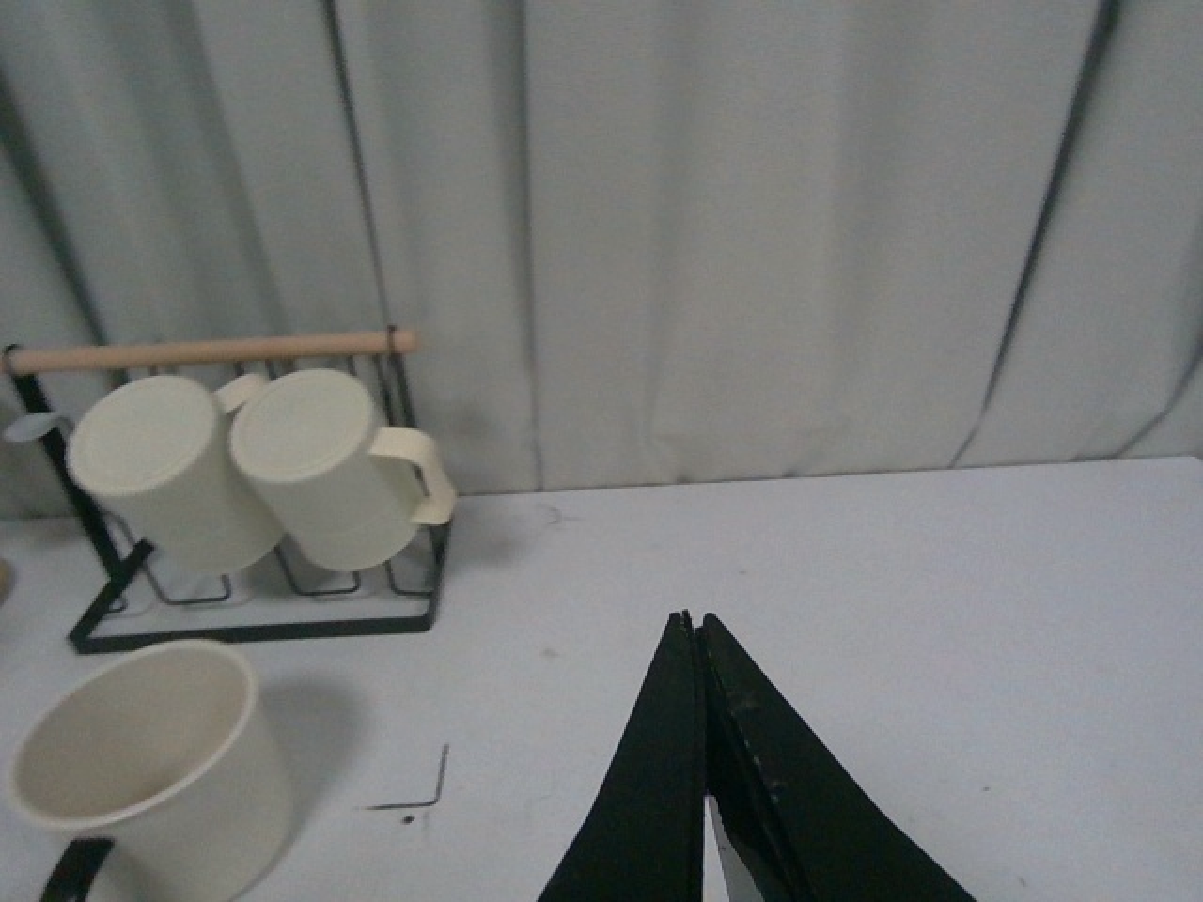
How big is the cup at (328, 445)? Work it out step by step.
True span ~ 11.8 cm
Edge pixels: (277, 379), (405, 544)
Span in the image = sqrt((405 - 277)**2 + (544 - 379)**2) = 209 px
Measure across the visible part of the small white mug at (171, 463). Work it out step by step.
True span ~ 10.6 cm
Edge pixels: (162, 377), (183, 564)
Span in the image = sqrt((183 - 162)**2 + (564 - 377)**2) = 188 px
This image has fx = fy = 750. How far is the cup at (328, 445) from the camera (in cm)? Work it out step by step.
Distance = focal length * true span / span in the image = 750 * 11.8 / 209 = 42.3 cm
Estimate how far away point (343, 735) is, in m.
0.41
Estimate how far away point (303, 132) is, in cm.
41.5
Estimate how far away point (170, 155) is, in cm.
42.7
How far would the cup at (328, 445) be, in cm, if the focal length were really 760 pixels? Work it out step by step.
Distance = focal length * true span / span in the image = 760 * 11.8 / 209 = 42.9 cm
